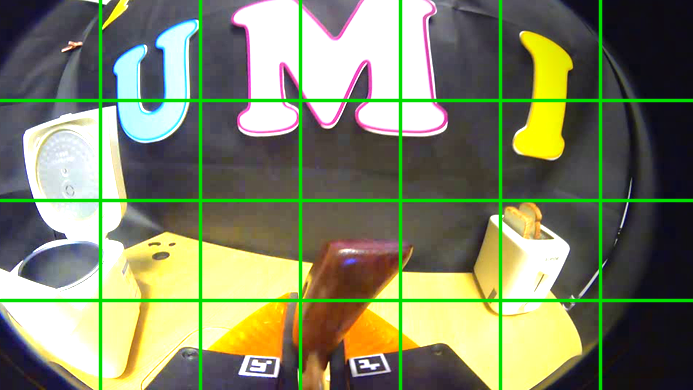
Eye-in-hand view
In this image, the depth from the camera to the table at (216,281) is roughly 436 mm.
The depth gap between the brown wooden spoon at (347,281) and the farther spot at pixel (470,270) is 438 mm.
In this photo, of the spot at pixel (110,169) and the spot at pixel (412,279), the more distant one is the spot at pixel (412,279).
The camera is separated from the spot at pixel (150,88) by 327 mm.
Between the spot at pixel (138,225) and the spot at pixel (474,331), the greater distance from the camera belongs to the spot at pixel (138,225).
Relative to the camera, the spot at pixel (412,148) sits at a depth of 384 mm.
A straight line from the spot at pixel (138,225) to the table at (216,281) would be 423 mm long.
